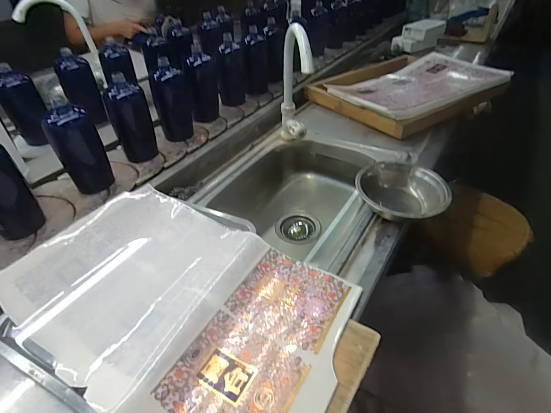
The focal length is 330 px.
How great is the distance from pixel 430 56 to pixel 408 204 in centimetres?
85.5

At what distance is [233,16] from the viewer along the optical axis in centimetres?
124.1

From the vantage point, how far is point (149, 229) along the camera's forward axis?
60.4cm

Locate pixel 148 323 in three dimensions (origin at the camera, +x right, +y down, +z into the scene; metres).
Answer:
(-0.173, 0.159, 0.449)

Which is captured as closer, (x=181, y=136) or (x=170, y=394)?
(x=170, y=394)

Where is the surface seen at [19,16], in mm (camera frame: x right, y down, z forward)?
(-759, -561, 977)

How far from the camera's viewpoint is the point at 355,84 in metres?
1.16

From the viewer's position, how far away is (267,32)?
1074 millimetres

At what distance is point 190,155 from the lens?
2.552 ft

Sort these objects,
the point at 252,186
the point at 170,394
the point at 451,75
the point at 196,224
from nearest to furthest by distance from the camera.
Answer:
the point at 170,394
the point at 196,224
the point at 252,186
the point at 451,75

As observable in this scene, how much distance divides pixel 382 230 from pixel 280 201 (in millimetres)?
331

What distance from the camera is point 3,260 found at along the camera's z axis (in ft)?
1.80

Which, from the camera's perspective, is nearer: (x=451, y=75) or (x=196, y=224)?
(x=196, y=224)

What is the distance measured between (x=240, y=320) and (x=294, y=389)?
4.55 inches

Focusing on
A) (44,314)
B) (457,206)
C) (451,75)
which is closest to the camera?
(44,314)

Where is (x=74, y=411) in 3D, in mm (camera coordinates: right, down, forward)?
(-230, 234, 377)

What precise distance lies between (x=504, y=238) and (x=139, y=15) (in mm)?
1908

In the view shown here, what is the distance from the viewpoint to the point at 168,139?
844mm

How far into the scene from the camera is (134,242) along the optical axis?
1.915 ft

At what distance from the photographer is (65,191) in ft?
2.25

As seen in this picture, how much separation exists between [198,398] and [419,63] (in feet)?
4.17

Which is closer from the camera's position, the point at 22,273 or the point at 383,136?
the point at 22,273

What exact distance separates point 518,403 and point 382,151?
63.6 cm
